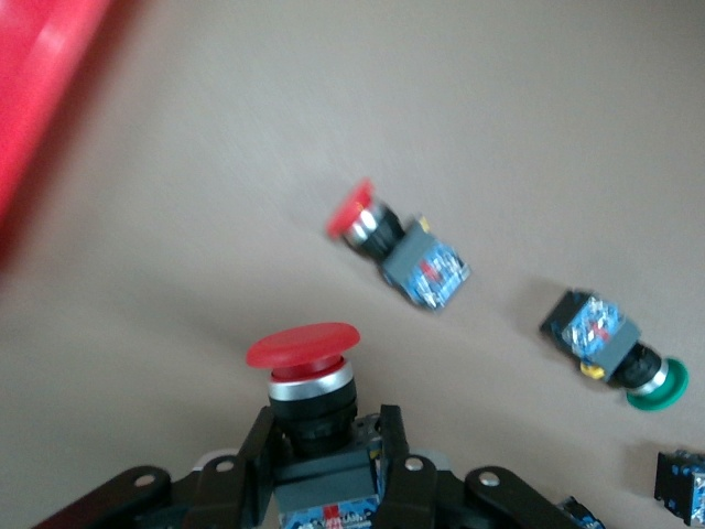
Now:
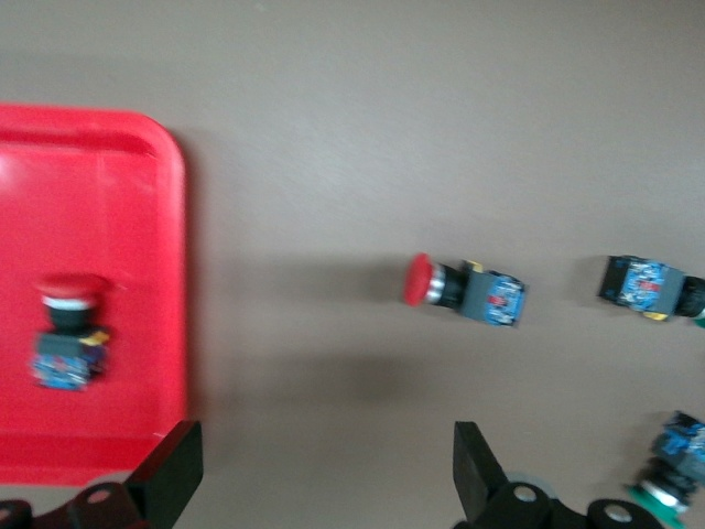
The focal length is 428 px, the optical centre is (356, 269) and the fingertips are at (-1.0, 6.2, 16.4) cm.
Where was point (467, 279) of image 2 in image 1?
[406, 233]
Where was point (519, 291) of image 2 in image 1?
[458, 273]
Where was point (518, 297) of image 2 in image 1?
[454, 279]
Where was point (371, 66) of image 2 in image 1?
out of view
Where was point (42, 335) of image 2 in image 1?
out of view
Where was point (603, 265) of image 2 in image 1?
[558, 295]
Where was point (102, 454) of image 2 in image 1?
out of view
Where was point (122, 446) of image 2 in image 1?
out of view
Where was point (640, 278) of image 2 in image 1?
[593, 319]
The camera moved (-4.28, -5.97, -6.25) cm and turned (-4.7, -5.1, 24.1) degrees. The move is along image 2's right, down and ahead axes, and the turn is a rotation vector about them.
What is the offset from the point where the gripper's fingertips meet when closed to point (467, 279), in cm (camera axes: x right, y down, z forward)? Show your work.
Match in image 1: (406, 233)
Lens distortion: small
Without the rotation = (406, 233) rotated by (4.7, 5.1, -24.1) degrees = (418, 172)
Disparity in y = 172 - 279 = -107 px
Pixels from centre = 172 - 269 = -97 px
Depth = (focal length * move down - pixels from centre * move ahead) / disparity = (428 * (-5.97) - (-97) * (-6.25)) / (-107) = (-2555.16 - 606.25) / (-107) = -3161.41 / (-107) = 29.5 cm
Right of the camera = (x - centre x) * depth / focal length = (467 - 356) * 29.5 / 428 = 7.7 cm
Down from the camera = (y - centre y) * depth / focal length = (279 - 269) * 29.5 / 428 = 0.7 cm
Offset = (right, down, depth) - fingertips = (7.7, 0.7, 29.5) - (-1.0, 6.2, 16.4) = (8.7, -5.5, 13.1) cm
Between the fingers? no
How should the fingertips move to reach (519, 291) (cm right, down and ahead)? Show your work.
Match in image 1: (458, 273)
Lens distortion: small
Without the rotation = (458, 273) rotated by (4.7, 5.1, -24.1) degrees = (484, 187)
Disparity in y = 187 - 291 = -104 px
Pixels from centre = 187 - 269 = -82 px
Depth = (focal length * move down - pixels from centre * move ahead) / disparity = (428 * (-5.97) - (-82) * (-6.25)) / (-104) = (-2555.16 - 512.5) / (-104) = -3067.66 / (-104) = 29.5 cm
Right of the camera = (x - centre x) * depth / focal length = (519 - 356) * 29.5 / 428 = 11.2 cm
Down from the camera = (y - centre y) * depth / focal length = (291 - 269) * 29.5 / 428 = 1.5 cm
Offset = (right, down, depth) - fingertips = (11.2, 1.5, 29.5) - (-1.0, 6.2, 16.4) = (12.2, -4.7, 13.1) cm
Between the fingers? no
